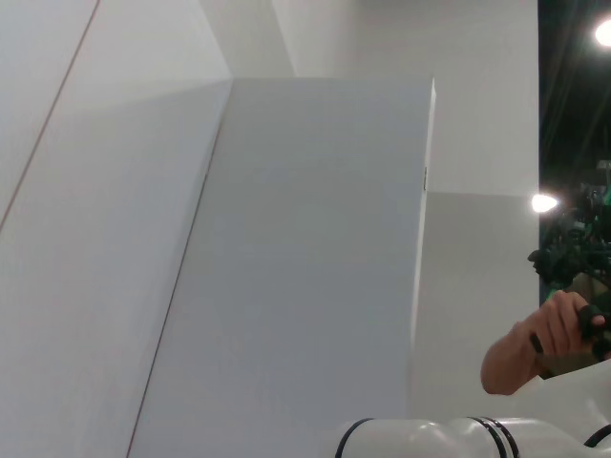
In this picture, how far from the camera is point x=587, y=50 (feet)? Format: JSON
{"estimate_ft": 12.0}
In this picture, how far from the camera is point x=508, y=30 (feet)? Format: JSON
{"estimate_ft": 7.6}
In this picture, how far from the camera is point x=402, y=48 (feet)? Format: JSON
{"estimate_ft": 7.8}
